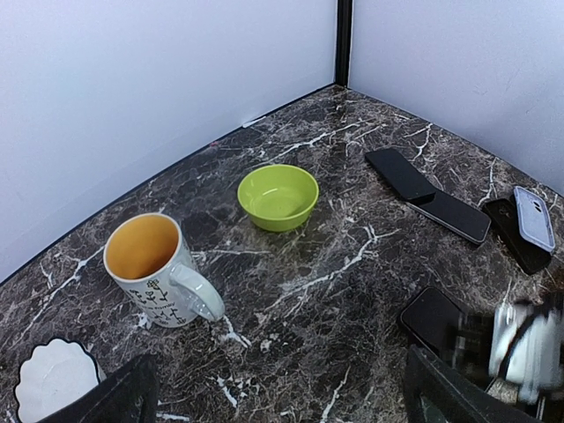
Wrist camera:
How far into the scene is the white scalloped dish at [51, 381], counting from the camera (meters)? approx. 0.270 m
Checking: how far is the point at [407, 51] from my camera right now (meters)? approx. 0.640 m
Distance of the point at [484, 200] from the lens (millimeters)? approx. 455 mm
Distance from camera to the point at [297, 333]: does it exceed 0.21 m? yes
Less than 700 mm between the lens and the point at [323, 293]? yes
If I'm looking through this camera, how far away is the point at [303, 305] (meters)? approx. 0.357 m
